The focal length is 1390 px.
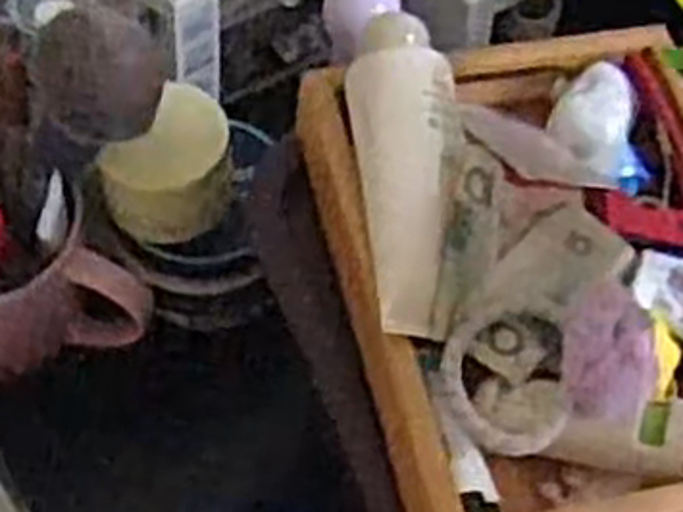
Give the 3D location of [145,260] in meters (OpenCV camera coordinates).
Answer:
(-0.091, 0.002, 0.642)

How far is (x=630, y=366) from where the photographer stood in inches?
17.71

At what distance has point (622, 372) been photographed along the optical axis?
0.45 metres

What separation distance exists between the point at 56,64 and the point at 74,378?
16.2 centimetres

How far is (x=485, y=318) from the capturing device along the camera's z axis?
1.585 ft

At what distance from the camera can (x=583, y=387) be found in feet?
1.47

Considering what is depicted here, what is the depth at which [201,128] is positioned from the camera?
23.48 inches

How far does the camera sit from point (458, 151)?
1.617 ft

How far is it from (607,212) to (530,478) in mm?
111

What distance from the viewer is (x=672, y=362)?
485 millimetres

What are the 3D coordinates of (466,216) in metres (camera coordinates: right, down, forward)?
(0.044, -0.014, 0.483)

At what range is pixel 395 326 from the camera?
464 mm

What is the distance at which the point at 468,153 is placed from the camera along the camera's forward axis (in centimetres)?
49.2

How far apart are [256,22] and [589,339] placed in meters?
0.36

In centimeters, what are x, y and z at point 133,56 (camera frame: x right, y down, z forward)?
(-8.1, -7.8, 54.5)

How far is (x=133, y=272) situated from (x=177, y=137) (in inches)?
3.16
